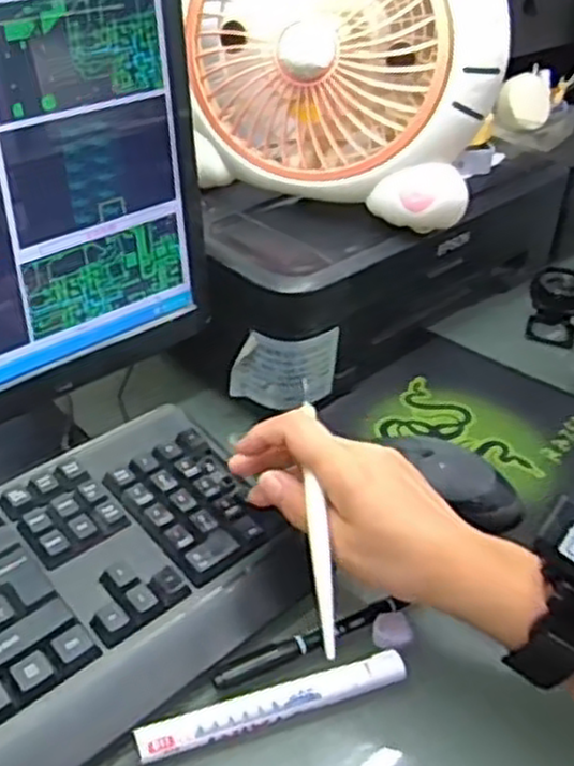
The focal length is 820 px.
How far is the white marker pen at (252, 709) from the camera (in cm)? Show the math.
Edge pixels: (136, 750), (403, 662)
Real span across the line of sight ≈ 14.2 cm
Span in pixels = sqrt((403 - 136)^2 + (750 - 662)^2) = 281 px
Distance = focal length * real span / span in pixels = 820 * 14.2 / 281 = 41.4 cm
